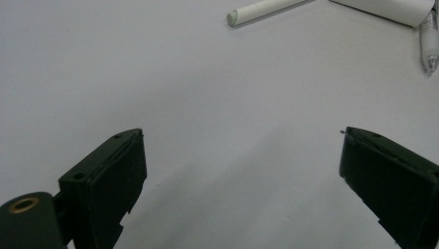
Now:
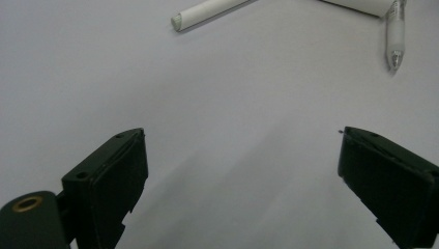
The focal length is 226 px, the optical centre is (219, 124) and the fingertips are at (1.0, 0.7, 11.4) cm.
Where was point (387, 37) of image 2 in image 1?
[422, 43]
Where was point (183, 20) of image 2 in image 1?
[239, 16]
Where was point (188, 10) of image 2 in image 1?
[244, 8]
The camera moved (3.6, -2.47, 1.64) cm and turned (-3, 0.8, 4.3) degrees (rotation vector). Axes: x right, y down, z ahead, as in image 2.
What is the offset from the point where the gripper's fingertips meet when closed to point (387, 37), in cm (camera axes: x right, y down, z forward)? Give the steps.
Match in image 1: (422, 43)
Lens distortion: small
Corrected for the turn = (422, 43) rotated by (3, -0.8, -4.3) degrees = (414, 15)
Shift in x = 414 - 387 = 27 px
Pixels from centre = 414 - 219 = 195 px
Depth = (focal length * move right - pixels from centre * move ahead) / shift = (226 * 3.6 - 195 * 1.64) / 27 = (813.6 - 319.8) / 27 = 493.8 / 27 = 18.3 cm
Right of the camera ~ 13.8 cm
Down from the camera ~ -7.2 cm
Offset = (right, down, depth) - fingertips = (13.8, -7.2, 18.3) - (1.0, 0.7, 11.4) = (12.8, -7.9, 6.9) cm
Between the fingers? no
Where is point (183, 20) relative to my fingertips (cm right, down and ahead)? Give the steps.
Match in image 1: (239, 16)
Lens distortion: small
Corrected for the turn = (239, 16) rotated by (3, -0.8, -4.3) degrees = (228, 0)
Shift in x = 228 - 183 = 45 px
Pixels from centre = 228 - 219 = 9 px
Depth = (focal length * move right - pixels from centre * move ahead) / shift = (226 * 3.6 - 9 * 1.64) / 45 = (813.6 - 14.76) / 45 = 798.84 / 45 = 17.8 cm
Right of the camera = (x - centre x) * depth / focal length = (183 - 219) * 17.8 / 226 = -2.8 cm
Down from the camera = (y - centre y) * depth / focal length = (20 - 124) * 17.8 / 226 = -8.2 cm
Offset = (right, down, depth) - fingertips = (-2.8, -8.2, 17.8) - (1.0, 0.7, 11.4) = (-3.8, -8.9, 6.4) cm
Between the fingers? no
